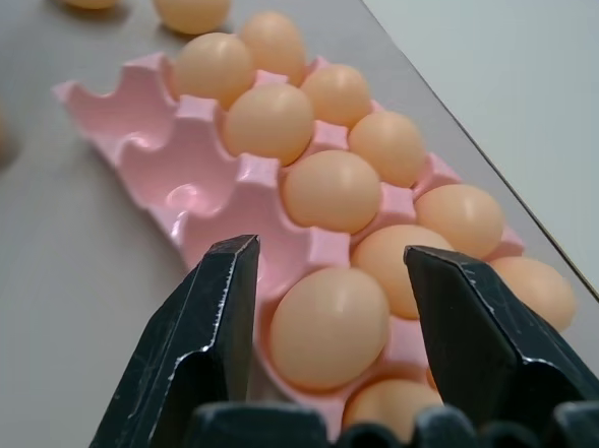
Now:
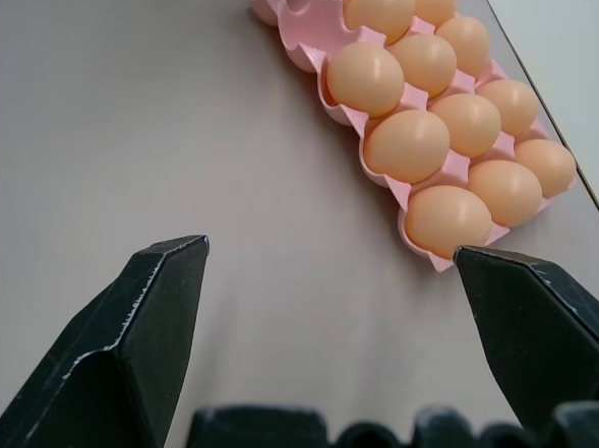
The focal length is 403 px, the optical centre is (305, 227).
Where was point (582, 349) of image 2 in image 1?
on the gripper
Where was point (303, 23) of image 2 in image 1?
[165, 158]
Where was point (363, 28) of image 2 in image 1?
[245, 157]
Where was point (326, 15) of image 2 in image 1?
[198, 141]
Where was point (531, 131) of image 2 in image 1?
[500, 245]
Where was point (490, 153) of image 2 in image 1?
hidden
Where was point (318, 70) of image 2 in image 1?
[181, 237]
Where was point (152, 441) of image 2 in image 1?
on the gripper
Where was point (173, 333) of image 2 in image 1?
on the gripper
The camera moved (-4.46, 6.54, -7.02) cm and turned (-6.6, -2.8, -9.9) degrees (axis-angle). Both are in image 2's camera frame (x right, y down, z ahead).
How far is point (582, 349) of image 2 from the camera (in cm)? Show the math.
Match in image 1: it moves with the camera, so can't triangulate
Depth by eye ~ 6.1 cm
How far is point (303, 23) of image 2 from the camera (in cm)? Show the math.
Match in image 1: (165, 158)
Lens distortion: small
Corrected for the turn = (165, 158) rotated by (6.6, 2.8, 9.9) degrees = (201, 89)
Shift in x = 201 - 303 = -102 px
Pixels from centre = 201 - 305 = -104 px
Depth = (focal length * move right - pixels from centre * move ahead) / shift = (403 * (-4.46) - (-104) * (-7.02)) / (-102) = (-1797.38 - 730.08) / (-102) = -2527.46 / (-102) = 24.8 cm
